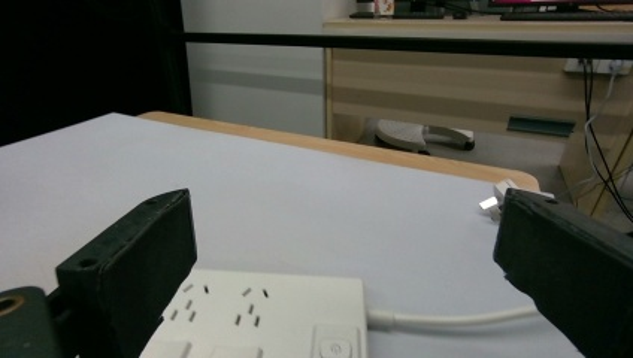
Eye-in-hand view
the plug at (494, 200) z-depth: 34.8 cm.
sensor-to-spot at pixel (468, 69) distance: 131.0 cm.
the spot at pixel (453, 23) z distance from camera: 121.6 cm.
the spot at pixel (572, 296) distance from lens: 6.9 cm.
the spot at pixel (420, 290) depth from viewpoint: 25.8 cm.
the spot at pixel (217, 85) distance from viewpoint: 176.6 cm.
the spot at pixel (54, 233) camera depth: 33.4 cm.
